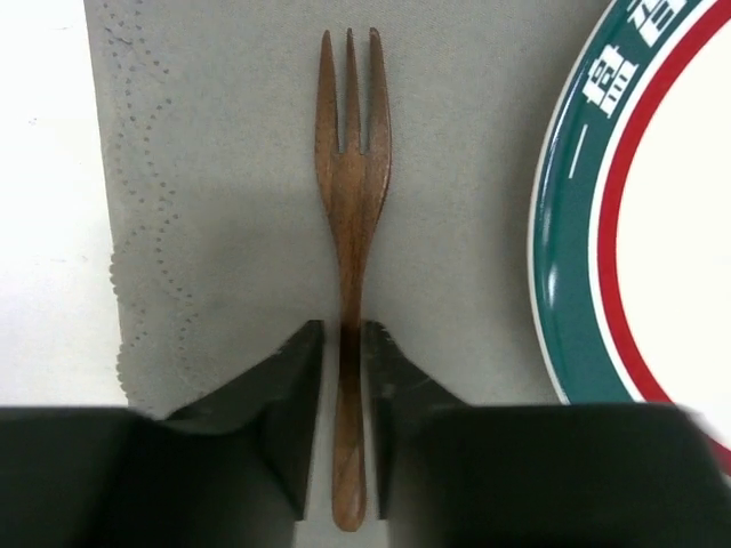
Measured from the camera, point x=43, y=208 is 17.6 cm away.
The real-world distance between point x=340, y=526 and point x=667, y=254 is approximately 13.9 cm.
Between point x=409, y=339 and point x=667, y=254, the object deeper in the scene is point x=409, y=339.
When point x=340, y=526 and point x=531, y=119 are compared by camera distance, the farther is point x=340, y=526.
The picture puts point x=215, y=172 at a depth of 14.5 cm.
